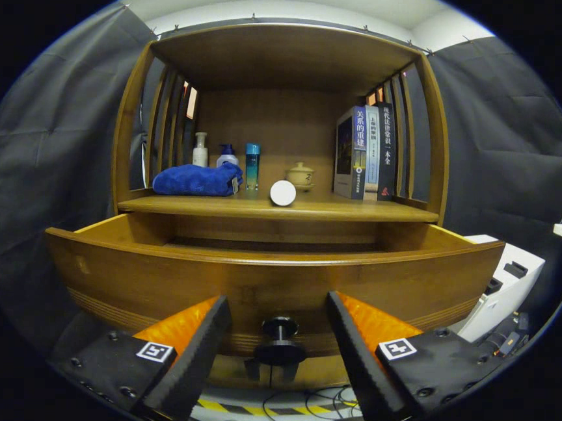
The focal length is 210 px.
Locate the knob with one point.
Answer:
(280, 343)

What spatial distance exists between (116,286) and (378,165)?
531 millimetres

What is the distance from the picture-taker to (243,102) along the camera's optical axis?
2.001 ft

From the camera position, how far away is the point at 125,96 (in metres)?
0.247

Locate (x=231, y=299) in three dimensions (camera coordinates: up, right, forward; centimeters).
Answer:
(-7.6, -3.7, 14.3)

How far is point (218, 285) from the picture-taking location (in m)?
0.141

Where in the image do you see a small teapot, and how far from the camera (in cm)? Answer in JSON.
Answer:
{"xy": [301, 175], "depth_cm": 55.3}

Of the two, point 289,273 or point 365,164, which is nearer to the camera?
point 289,273

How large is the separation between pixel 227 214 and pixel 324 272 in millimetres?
191

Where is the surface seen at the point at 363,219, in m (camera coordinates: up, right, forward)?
(-0.014, 0.121, 0.295)

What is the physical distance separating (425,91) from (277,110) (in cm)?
46.1

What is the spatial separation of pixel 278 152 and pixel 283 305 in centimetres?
57.6

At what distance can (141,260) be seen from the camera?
137 millimetres

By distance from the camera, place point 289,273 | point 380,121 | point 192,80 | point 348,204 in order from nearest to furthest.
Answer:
point 289,273 → point 348,204 → point 380,121 → point 192,80

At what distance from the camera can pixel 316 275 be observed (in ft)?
0.460

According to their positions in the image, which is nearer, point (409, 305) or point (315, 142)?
point (409, 305)

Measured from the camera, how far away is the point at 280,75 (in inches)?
19.80

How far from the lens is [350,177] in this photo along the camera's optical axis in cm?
47.2

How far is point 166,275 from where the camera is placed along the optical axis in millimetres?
140
